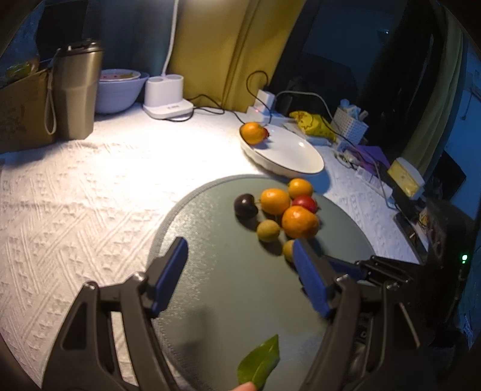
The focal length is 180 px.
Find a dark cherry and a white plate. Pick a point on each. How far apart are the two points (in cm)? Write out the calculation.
Dark cherry: pixel (244, 204), depth ≈ 19.9 cm
White plate: pixel (286, 155), depth ≈ 35.9 cm
Offset across the image ≈ 12.7 cm
Depth offset = 35.9 - 19.9 = 16.0 cm
Distance = sqrt(offset across the image^2 + depth offset^2) = sqrt(12.7^2 + 16.0^2) = 20.4 cm
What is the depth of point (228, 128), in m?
0.387
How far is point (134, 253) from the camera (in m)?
0.143
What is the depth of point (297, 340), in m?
0.123
